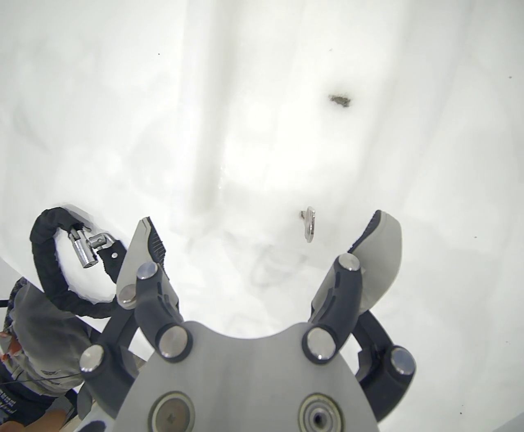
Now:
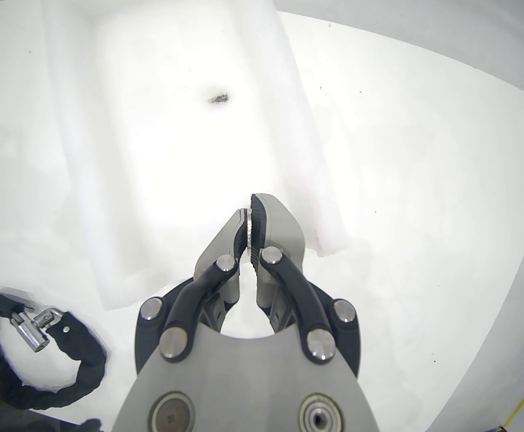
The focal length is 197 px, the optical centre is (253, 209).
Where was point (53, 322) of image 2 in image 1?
[105, 246]
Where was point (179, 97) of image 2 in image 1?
[274, 38]
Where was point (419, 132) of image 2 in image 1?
out of view
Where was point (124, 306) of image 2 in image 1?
[167, 251]
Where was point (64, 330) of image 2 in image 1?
[113, 256]
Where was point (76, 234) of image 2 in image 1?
[139, 171]
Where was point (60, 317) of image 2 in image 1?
[111, 243]
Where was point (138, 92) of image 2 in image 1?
[229, 25]
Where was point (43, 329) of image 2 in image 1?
[95, 250]
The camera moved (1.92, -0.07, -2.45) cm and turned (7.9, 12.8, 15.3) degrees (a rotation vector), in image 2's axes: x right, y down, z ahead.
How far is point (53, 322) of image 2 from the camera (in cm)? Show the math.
In image 1: (105, 246)
Lens distortion: too large to triangulate
Depth ~ 22.3 cm
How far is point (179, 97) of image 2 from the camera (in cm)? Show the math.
In image 1: (274, 38)
Lens distortion: too large to triangulate
Depth ~ 17.2 cm
